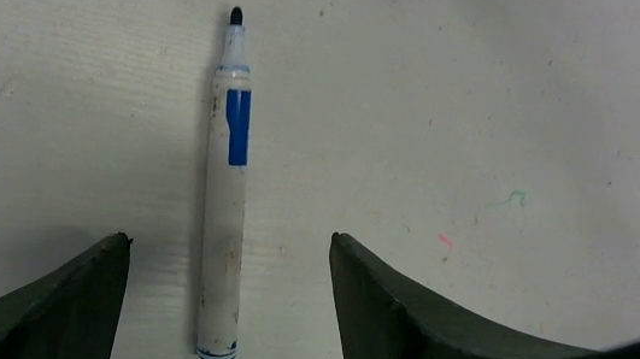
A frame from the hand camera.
Q1. From the wrist camera view, how far is the white marker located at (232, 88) from the fingertips in mm? Roughly is fine. Spell it out.
A1. fifty-seven millimetres

